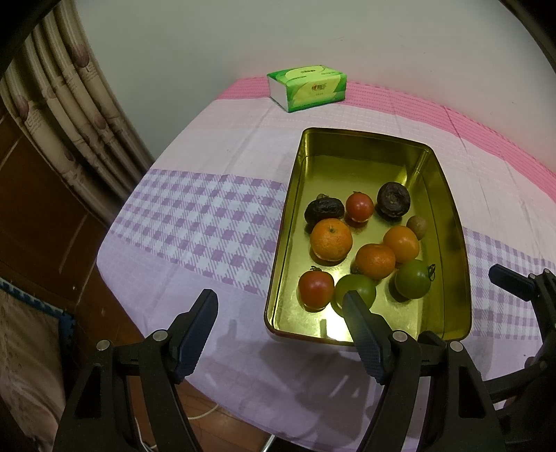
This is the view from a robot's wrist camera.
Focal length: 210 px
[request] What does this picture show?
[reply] Black gripper fingers are near a table with a checked cloth, where a shiny olive-gold tray holds assorted round fruit or vegetables and a green and white box sits behind it.
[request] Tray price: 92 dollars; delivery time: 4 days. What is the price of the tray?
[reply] 92 dollars
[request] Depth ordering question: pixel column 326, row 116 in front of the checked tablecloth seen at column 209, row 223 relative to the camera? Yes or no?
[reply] no
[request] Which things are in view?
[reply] Tray, round produce, small box, tablecloth, curtain, black gripper
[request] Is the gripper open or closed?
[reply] The gripper is open.
